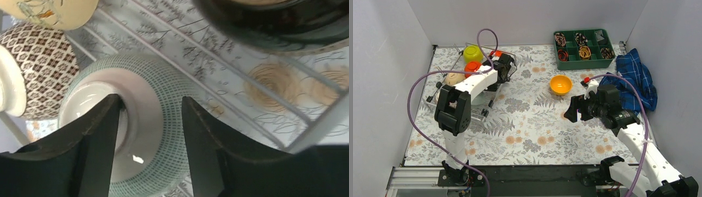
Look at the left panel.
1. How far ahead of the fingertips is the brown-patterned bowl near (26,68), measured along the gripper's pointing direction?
2.6 in
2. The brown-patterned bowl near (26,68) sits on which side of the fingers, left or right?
left
